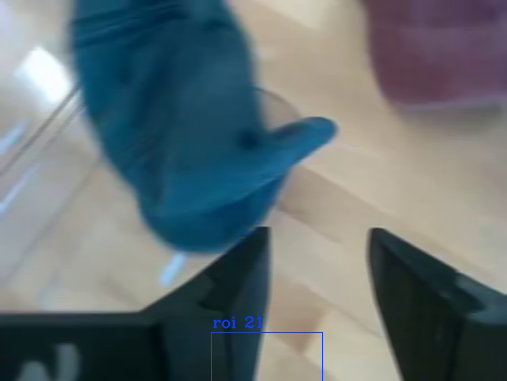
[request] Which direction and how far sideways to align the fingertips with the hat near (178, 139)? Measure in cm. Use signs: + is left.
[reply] 6.4
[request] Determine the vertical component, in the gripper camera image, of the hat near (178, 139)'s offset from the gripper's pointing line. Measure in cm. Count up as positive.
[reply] 2.1
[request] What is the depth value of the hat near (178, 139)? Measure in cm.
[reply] 16.3
